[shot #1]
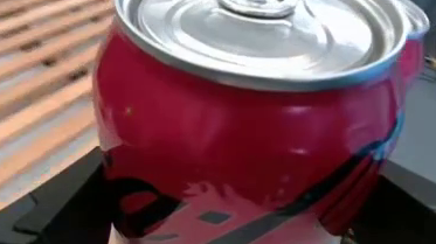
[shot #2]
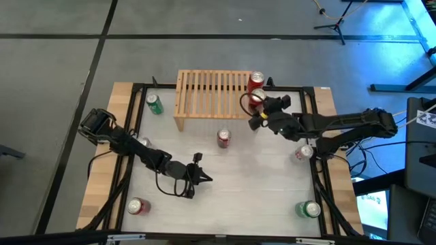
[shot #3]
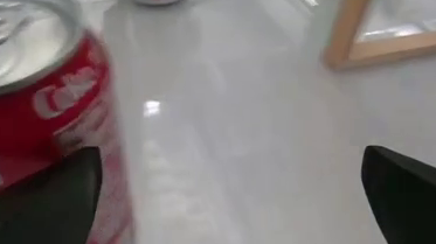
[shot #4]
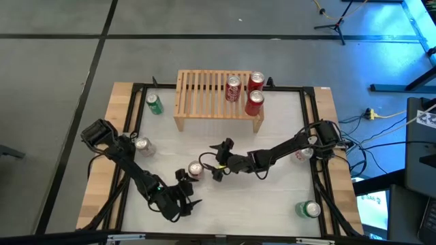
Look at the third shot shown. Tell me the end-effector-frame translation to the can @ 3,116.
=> 6 centimetres to the left, 2 centimetres up and 1 centimetre back in the hand's frame.
